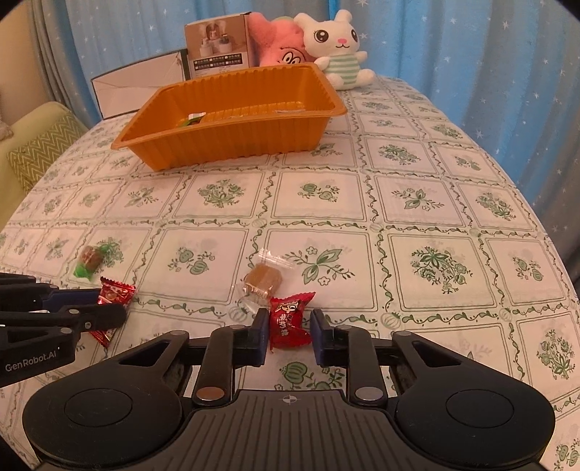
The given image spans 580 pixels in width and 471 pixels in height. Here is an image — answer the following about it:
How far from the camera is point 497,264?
18.7 centimetres

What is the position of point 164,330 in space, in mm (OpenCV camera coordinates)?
(-89, 57, 173)

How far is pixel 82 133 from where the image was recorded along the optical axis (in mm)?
949

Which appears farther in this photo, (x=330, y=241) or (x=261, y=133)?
(x=261, y=133)

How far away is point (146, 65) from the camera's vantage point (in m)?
0.44

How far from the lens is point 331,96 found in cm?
27.9

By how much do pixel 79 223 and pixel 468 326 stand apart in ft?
1.34

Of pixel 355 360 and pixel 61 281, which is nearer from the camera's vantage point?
pixel 355 360

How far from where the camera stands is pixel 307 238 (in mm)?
221

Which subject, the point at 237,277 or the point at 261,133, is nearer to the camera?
the point at 237,277

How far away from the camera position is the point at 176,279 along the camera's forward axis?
0.20m

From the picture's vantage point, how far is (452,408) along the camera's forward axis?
0.05m

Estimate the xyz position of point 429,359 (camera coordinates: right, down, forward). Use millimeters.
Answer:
(44, 34, 72)

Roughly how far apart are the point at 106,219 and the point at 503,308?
40.1 cm

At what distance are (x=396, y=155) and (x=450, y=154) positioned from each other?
3.54 inches

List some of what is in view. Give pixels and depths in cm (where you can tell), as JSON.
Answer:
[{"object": "white folder", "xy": [133, 86], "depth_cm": 47.5}, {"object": "brown product box", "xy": [217, 45], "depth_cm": 43.2}, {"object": "green cushion", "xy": [39, 148]}, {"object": "floral tablecloth", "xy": [398, 202], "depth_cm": 24.5}, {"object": "bright red wrapped candy", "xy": [290, 320], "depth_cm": 14.6}]

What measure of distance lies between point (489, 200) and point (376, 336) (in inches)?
8.64

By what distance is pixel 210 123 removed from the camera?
251 millimetres
